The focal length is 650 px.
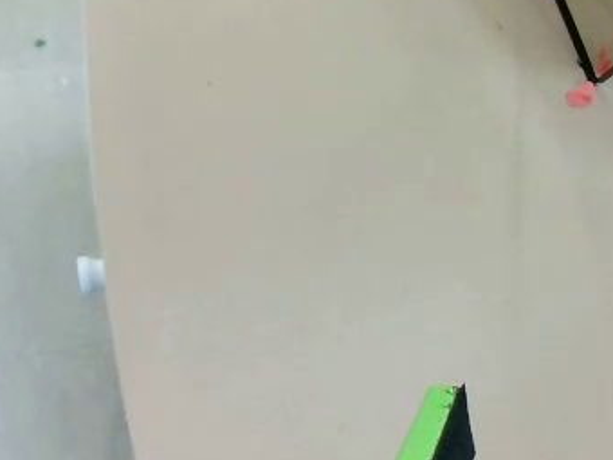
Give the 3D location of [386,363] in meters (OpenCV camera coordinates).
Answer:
(0.052, 0.089, 0.422)

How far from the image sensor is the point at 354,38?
1.647 feet

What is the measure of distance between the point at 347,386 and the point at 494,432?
113 mm

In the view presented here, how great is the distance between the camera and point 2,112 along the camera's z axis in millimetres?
1125

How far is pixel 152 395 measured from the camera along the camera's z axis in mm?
349

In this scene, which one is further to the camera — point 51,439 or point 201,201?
point 51,439

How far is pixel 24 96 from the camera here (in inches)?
45.36

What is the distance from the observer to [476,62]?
1.760ft

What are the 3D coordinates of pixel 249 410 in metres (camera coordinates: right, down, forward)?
(-0.035, 0.108, 0.379)

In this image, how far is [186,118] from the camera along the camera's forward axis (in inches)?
17.16

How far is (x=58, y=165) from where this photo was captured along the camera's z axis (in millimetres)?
1142

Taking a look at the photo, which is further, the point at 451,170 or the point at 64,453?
the point at 64,453

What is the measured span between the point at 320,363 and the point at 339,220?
9.9cm

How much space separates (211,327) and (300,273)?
0.240 ft

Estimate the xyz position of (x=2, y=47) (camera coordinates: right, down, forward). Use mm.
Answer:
(-606, -356, 1163)

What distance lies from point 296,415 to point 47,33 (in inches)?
43.36

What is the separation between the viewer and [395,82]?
50.4 cm

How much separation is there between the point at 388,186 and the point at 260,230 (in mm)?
102

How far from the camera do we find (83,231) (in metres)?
1.121

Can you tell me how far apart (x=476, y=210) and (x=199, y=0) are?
0.264 meters

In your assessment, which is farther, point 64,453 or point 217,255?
point 64,453
